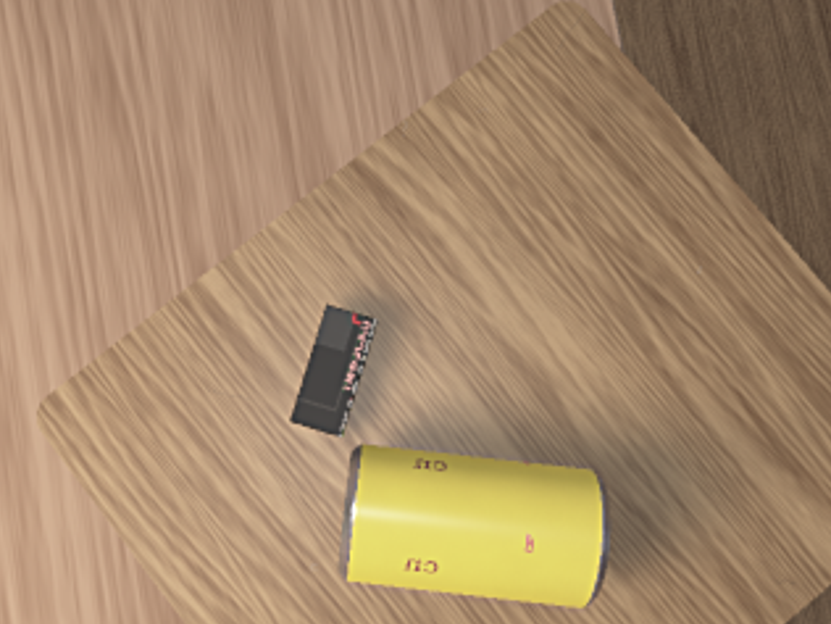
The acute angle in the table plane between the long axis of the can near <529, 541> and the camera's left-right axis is 6°.
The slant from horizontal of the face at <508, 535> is 2°.
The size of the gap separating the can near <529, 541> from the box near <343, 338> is 1.1 cm.
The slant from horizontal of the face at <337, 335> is 0°.
